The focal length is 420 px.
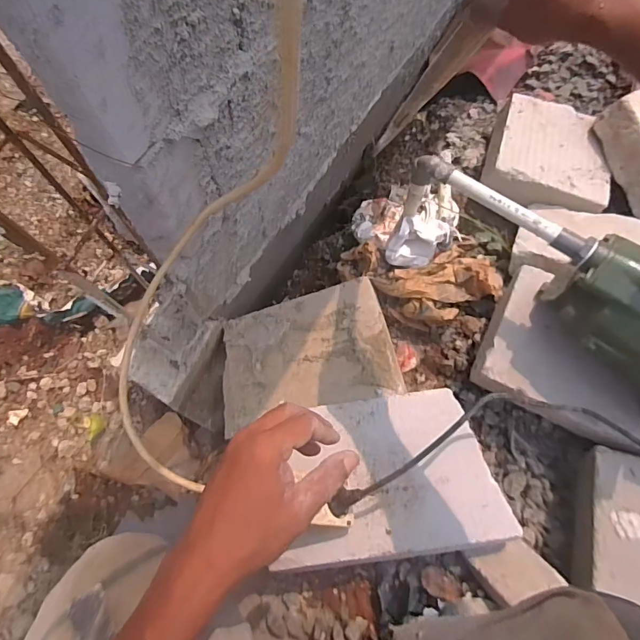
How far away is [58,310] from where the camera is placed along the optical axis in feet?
2.46

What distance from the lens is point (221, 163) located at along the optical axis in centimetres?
43.3

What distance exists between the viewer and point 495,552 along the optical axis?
614mm

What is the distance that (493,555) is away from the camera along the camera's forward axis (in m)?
0.62

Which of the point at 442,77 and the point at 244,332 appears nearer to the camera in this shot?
the point at 442,77

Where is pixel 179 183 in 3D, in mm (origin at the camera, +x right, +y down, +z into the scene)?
(-141, -138, 395)

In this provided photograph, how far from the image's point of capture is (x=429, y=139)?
88.8 cm

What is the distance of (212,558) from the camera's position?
29.3cm

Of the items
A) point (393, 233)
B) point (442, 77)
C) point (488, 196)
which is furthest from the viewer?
point (393, 233)

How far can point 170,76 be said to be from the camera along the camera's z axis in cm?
29.7

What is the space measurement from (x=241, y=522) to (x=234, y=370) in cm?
46.2

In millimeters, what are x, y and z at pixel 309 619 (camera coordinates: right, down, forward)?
(-20, 389, 634)

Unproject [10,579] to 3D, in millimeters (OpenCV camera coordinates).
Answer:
(-437, 355, 621)

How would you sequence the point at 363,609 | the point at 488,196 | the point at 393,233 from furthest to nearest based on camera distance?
the point at 393,233, the point at 363,609, the point at 488,196

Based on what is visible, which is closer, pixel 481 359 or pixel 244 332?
pixel 481 359

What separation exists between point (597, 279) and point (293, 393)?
449mm

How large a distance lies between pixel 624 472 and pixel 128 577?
57.6 cm

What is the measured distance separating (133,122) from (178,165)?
7.8cm

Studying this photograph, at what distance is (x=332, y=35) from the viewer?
477 millimetres

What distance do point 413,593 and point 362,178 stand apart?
0.84 metres

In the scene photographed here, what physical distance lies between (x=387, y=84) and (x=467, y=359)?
1.845ft

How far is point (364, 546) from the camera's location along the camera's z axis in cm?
57.2
